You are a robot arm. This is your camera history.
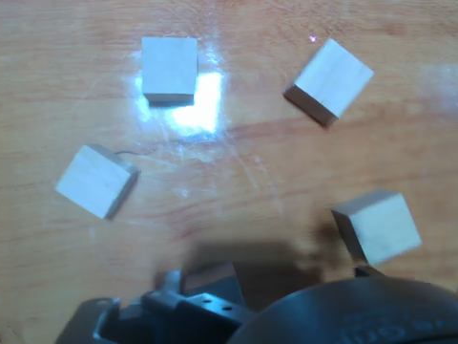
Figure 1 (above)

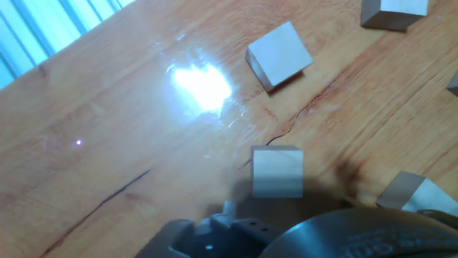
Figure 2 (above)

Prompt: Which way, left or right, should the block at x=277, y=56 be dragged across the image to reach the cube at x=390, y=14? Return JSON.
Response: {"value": "right"}

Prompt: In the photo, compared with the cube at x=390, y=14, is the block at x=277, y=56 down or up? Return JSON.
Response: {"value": "down"}

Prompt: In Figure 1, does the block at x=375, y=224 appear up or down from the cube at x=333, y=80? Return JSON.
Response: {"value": "down"}

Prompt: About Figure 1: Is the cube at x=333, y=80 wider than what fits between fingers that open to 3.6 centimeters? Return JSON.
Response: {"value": true}

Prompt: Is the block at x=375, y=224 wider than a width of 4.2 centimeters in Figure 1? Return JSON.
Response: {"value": true}

